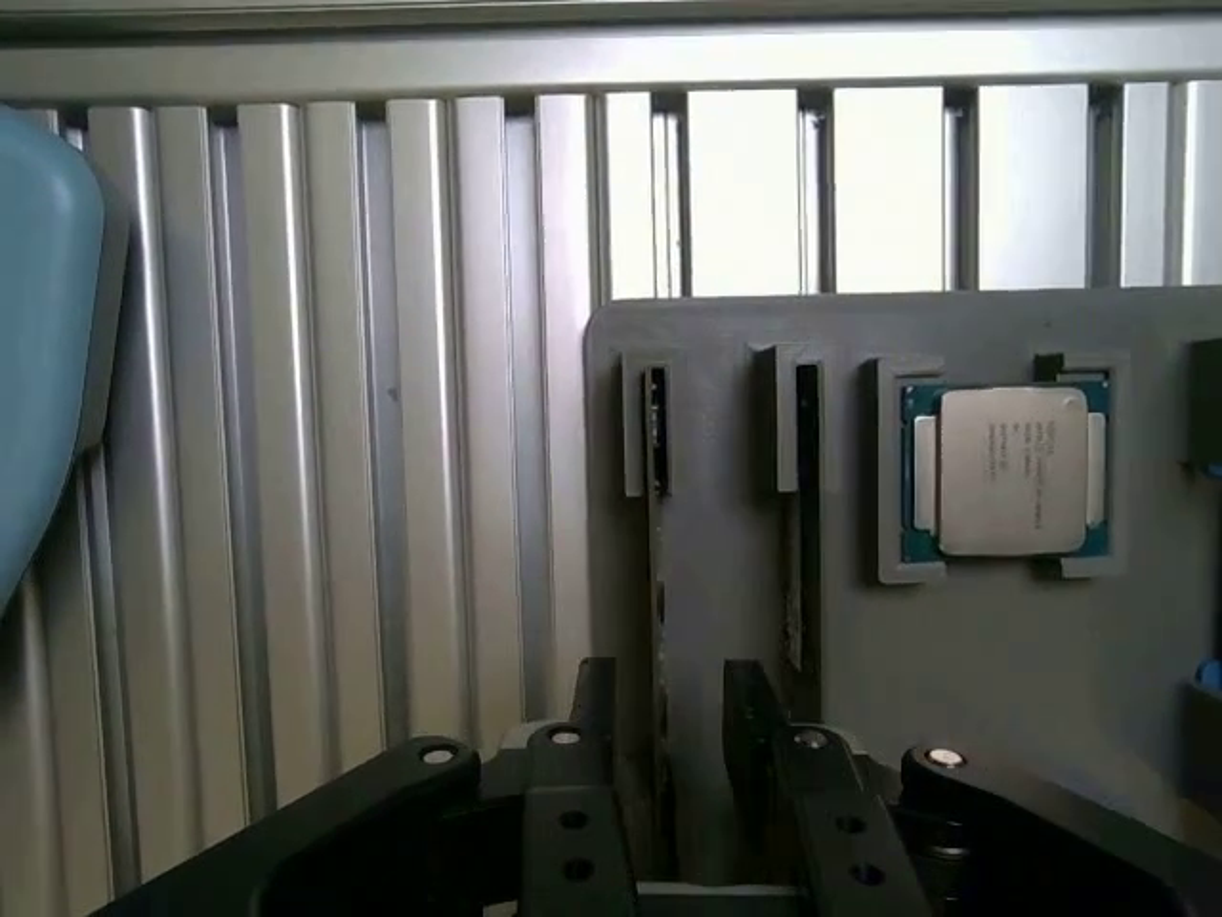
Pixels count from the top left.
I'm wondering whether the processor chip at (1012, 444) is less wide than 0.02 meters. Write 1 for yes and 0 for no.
0
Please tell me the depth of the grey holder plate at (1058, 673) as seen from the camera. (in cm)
Around 21 centimeters
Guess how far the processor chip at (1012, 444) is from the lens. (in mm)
Around 187 millimeters
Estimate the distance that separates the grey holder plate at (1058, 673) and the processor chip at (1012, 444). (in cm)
Around 7 centimeters
